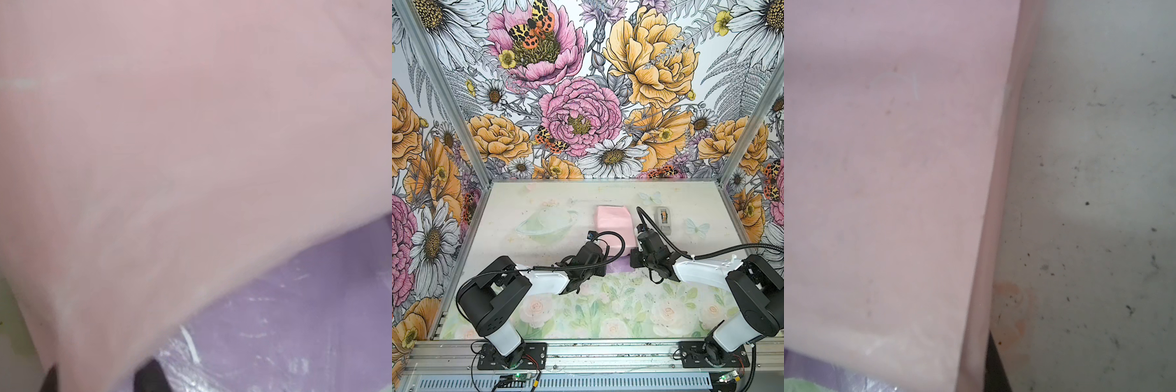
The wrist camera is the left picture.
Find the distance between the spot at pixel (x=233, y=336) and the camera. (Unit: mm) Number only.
152

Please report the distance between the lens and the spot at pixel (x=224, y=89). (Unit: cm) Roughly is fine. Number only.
7

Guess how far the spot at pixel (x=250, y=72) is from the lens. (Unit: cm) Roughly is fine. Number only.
7

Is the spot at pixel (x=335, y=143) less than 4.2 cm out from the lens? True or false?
False.

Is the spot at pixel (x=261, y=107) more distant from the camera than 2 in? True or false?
True.

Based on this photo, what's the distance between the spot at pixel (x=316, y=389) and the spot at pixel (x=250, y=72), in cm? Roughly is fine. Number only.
12

